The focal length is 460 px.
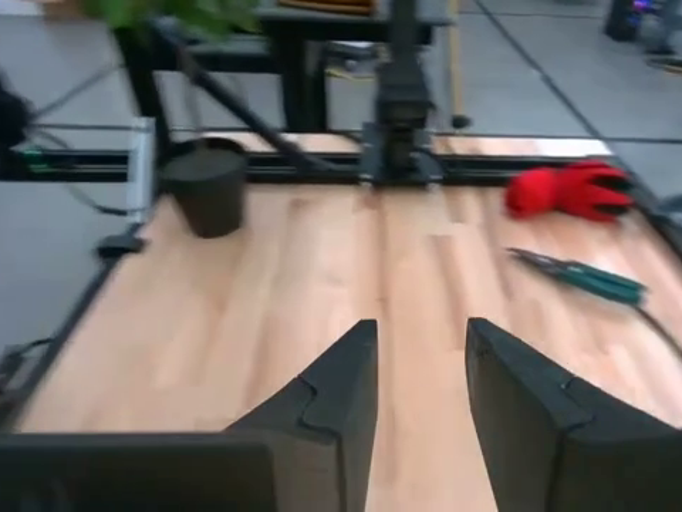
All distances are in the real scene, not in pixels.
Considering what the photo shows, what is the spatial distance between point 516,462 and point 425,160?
693 mm

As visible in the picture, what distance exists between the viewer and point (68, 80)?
3.62 meters

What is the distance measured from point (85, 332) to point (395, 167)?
1.534ft

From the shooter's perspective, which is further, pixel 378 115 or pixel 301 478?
pixel 378 115

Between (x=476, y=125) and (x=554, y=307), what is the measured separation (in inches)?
107.42

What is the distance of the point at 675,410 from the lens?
1.323 feet

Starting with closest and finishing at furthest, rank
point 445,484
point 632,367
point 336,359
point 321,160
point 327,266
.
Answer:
point 336,359 < point 445,484 < point 632,367 < point 327,266 < point 321,160

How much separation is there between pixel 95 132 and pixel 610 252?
120.25 inches

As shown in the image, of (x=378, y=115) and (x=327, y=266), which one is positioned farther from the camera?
(x=378, y=115)

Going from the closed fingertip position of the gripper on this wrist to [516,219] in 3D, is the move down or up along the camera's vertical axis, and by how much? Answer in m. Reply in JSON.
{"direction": "up", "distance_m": 0.072}

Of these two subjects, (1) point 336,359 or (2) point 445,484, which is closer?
(1) point 336,359

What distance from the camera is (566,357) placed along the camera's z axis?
17.97 inches

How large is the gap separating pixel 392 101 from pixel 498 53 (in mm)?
4185

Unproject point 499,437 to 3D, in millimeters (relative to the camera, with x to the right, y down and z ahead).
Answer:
(29, 34, 82)

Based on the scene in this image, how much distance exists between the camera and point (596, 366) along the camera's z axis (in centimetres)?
44.7

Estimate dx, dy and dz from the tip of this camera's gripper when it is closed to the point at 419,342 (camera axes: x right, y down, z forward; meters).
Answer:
(0.064, 0.072, 0.374)

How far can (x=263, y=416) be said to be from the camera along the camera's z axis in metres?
0.06

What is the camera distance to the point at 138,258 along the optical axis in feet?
1.99

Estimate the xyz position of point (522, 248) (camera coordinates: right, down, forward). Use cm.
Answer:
(24.4, -1.1, 59.8)

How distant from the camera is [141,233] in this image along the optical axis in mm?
648

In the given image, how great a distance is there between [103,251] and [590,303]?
0.60m

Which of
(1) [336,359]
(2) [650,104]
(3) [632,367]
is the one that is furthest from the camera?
(2) [650,104]

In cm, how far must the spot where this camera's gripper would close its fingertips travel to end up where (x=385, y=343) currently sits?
38.2

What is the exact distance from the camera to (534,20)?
5198mm

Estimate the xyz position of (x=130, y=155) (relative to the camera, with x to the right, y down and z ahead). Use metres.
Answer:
(-0.340, -0.163, 0.777)

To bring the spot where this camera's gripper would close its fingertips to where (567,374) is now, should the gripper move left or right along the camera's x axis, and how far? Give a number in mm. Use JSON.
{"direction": "right", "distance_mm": 17}

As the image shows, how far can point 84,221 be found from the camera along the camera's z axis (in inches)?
84.89
